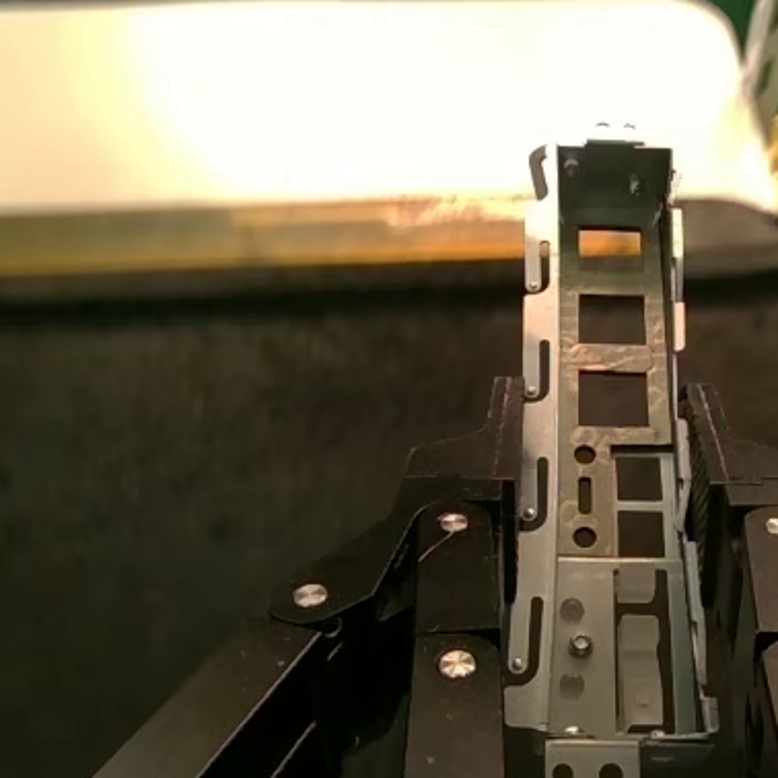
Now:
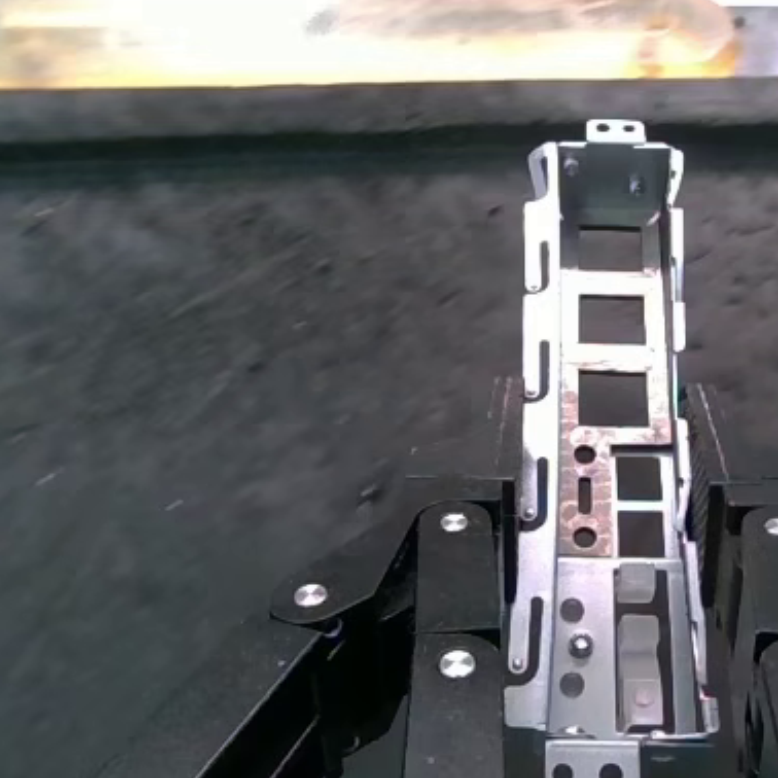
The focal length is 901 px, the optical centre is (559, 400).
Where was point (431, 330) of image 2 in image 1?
[489, 404]
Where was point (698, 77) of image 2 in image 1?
hidden
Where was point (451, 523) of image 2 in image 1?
on the gripper
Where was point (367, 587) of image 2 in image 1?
on the gripper
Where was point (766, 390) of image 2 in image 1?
hidden
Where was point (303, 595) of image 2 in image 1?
on the gripper
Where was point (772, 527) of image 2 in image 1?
on the gripper
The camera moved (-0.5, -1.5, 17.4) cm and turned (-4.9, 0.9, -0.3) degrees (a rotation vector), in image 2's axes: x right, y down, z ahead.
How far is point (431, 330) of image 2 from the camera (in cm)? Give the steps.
In image 1: (489, 404)
Lens distortion: small
Corrected for the turn = (489, 404) rotated by (4.9, -0.9, 0.3) degrees = (475, 326)
Parallax in x = 475 - 431 = 44 px
Pixels from centre = 475 - 559 = -84 px
Depth = (focal length * move right - pixels from centre * move ahead) / parallax = (901 * (-0.5) - (-84) * 17.4) / 44 = (-450.5 - (-1461.6)) / 44 = 1011.1 / 44 = 23.0 cm
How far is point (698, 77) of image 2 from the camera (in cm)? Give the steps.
In image 1: hidden, so can't triangulate
Estimated depth ~ 27.8 cm
